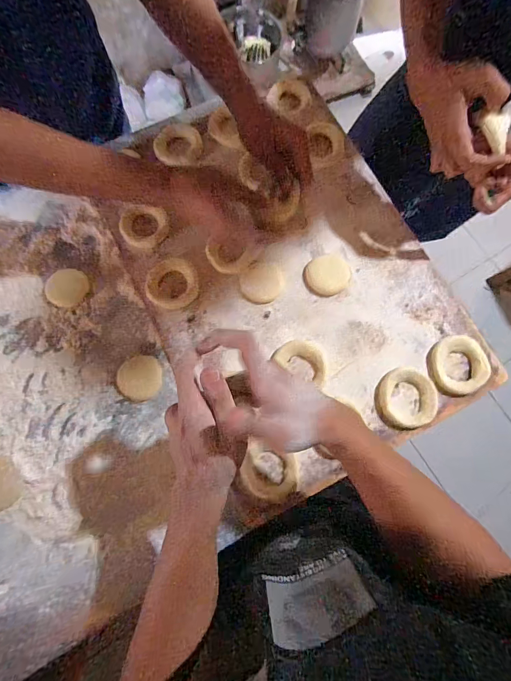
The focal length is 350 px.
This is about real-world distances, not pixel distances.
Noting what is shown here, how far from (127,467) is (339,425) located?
308mm

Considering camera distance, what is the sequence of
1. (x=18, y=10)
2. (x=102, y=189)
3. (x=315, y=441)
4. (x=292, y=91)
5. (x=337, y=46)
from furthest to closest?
(x=337, y=46) → (x=292, y=91) → (x=102, y=189) → (x=18, y=10) → (x=315, y=441)

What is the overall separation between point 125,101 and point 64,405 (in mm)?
1506

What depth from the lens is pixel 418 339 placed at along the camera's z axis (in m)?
0.507

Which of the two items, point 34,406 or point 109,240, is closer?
point 34,406

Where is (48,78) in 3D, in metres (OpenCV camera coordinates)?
(-0.267, -0.337, 0.444)

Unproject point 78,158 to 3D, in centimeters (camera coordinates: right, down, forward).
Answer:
(-24.9, -25.7, 48.6)

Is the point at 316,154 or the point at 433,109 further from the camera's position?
the point at 316,154

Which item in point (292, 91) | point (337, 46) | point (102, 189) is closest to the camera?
point (102, 189)

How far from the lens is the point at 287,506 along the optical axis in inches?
17.88

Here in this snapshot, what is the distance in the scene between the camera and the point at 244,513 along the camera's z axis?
0.456 metres

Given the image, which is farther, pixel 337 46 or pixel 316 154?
pixel 337 46

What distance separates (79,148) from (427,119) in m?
0.472

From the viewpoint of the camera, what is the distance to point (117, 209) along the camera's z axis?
0.529 m

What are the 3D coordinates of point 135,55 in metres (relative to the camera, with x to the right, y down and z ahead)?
(-0.520, -1.238, 1.499)

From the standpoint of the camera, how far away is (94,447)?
1.540 feet

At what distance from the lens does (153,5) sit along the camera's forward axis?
459mm

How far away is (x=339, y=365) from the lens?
495 mm

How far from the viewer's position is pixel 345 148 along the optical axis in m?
0.565

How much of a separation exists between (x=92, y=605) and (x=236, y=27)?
1.814m

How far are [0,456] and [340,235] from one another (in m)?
0.575

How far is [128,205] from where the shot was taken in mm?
526

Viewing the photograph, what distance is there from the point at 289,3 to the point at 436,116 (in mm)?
1497
